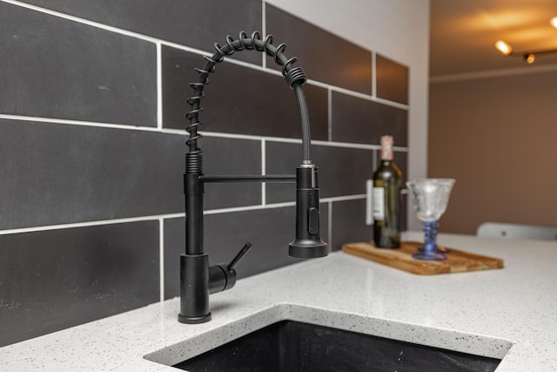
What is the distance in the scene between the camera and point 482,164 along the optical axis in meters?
6.12

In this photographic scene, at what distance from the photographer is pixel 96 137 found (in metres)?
0.74

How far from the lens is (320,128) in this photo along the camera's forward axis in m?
1.29

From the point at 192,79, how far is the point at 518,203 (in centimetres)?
577

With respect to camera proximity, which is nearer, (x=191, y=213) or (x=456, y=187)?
(x=191, y=213)

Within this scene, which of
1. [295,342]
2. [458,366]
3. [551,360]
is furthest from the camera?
[295,342]

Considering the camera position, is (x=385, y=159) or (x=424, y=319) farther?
(x=385, y=159)

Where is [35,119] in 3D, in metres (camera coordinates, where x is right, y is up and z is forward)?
(-0.32, 0.09, 0.66)

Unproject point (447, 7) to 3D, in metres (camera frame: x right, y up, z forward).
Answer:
(1.16, 1.22, 3.41)

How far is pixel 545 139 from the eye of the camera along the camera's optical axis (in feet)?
18.7

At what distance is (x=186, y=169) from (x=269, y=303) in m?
0.28

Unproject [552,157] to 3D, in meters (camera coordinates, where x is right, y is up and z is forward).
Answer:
(3.10, 0.33, 5.65)

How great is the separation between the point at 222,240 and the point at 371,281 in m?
0.31

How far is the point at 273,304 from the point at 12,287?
1.29 ft

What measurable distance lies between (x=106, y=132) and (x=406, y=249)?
850 mm

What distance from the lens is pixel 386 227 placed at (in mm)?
1333

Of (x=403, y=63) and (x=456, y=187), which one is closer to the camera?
(x=403, y=63)

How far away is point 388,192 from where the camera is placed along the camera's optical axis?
132 cm

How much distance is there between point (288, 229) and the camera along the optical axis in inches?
45.8

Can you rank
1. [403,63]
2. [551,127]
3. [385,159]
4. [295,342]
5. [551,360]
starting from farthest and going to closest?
[551,127], [403,63], [385,159], [295,342], [551,360]

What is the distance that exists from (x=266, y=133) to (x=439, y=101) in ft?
19.0

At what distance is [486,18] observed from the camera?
11.9 feet

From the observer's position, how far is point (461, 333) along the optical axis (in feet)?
2.27
